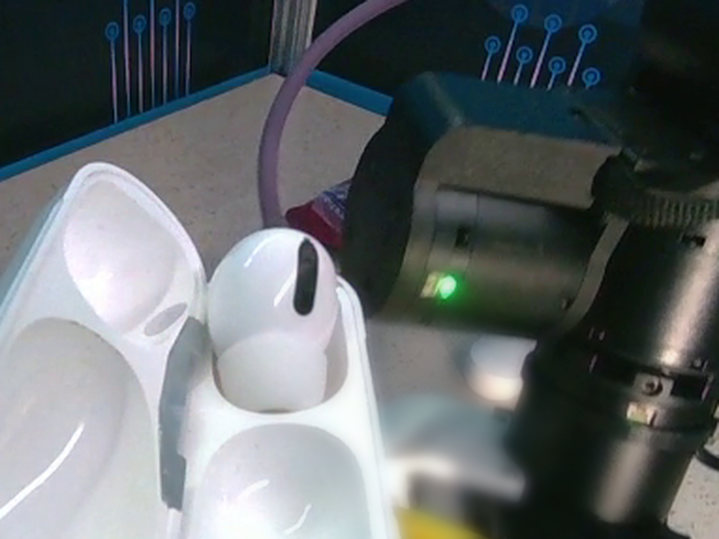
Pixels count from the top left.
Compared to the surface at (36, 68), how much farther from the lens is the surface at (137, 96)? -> It's 12.9 centimetres deeper.
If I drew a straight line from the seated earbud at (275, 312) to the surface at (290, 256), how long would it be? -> About 0.8 centimetres.
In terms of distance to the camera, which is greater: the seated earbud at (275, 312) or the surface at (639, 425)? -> The surface at (639, 425) lies farther out.
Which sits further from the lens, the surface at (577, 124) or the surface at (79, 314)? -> The surface at (577, 124), I'd say.
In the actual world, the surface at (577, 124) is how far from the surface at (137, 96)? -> It's about 65.5 centimetres.
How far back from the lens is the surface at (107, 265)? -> It's about 7.9 centimetres away.
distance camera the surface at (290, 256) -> Around 8.7 centimetres.
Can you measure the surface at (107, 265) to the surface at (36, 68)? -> Around 64.5 centimetres.
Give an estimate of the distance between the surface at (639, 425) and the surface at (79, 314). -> approx 19.6 centimetres
